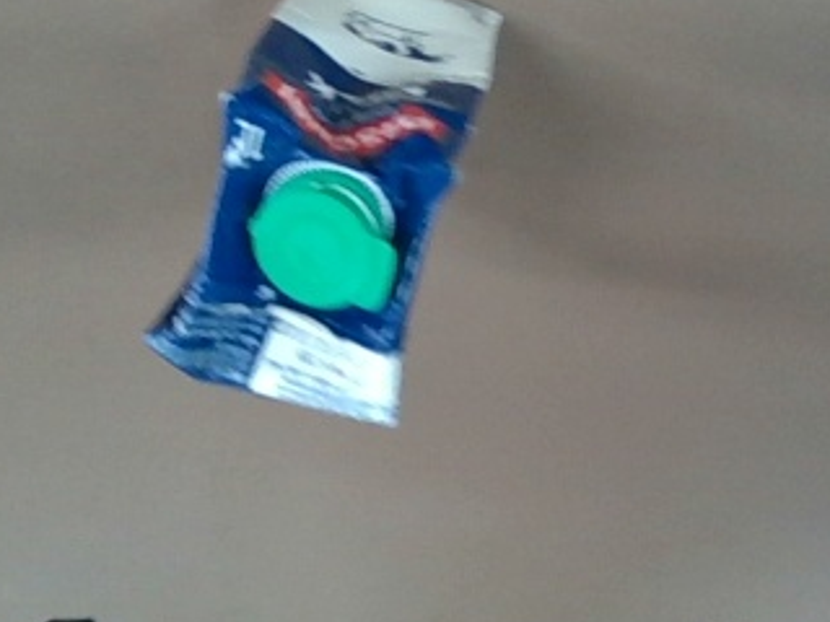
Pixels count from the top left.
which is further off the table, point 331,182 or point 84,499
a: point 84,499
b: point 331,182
b
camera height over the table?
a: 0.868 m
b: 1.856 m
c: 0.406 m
c
